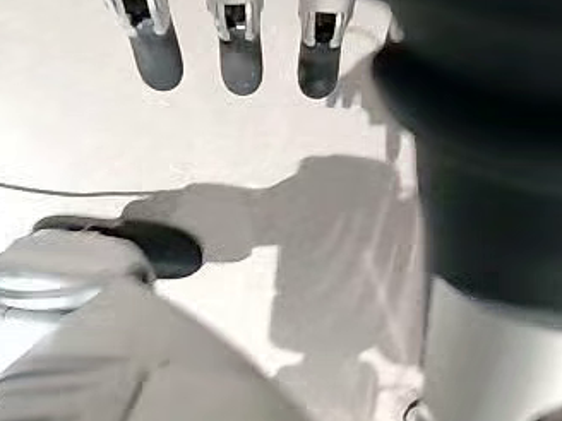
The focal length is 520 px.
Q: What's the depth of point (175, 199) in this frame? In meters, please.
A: 0.665
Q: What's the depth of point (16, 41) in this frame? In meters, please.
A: 0.610
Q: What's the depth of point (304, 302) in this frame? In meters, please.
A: 0.718
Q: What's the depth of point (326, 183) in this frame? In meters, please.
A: 0.722
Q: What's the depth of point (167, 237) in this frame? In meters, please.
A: 0.638
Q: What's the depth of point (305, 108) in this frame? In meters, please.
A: 0.711
